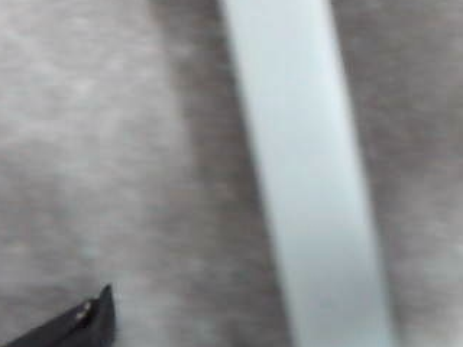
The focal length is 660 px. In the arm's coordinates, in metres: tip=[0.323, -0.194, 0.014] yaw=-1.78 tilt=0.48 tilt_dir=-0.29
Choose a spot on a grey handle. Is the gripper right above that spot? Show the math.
Grey handle: at (300, 194)
Spot straight below the gripper: (318, 311)
Offset right in the image ≈ -0.004 m
Offset up in the image ≈ 0.023 m
Image right, in the arm's axes = (cos(yaw), sin(yaw)) = (cos(-1.78), sin(-1.78)) = (-0.208, -0.978)
Image up, in the arm's axes = (-sin(yaw), cos(yaw)) = (0.978, -0.208)
Move = offset right × image right + offset up × image up = -0.004 × (-0.208, -0.978) + 0.023 × (0.978, -0.208) = (0.023, -0.001) m
Goal = tip + move = (0.323, -0.194) + (0.023, -0.001) = (0.346, -0.195) m
Distance to move = √(0.023² + (-0.001)²) = 0.023 m
Lined up (within 0.02 m)? 0.023 ≥ 0.02, so no
